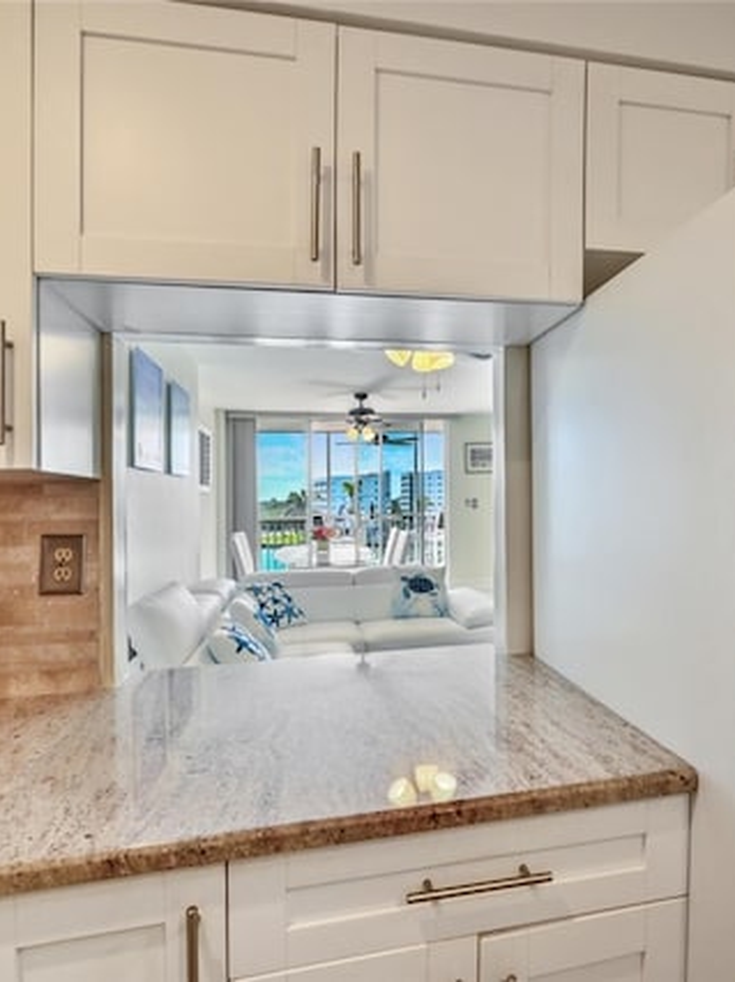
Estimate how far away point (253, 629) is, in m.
3.236
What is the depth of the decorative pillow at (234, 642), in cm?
227.5
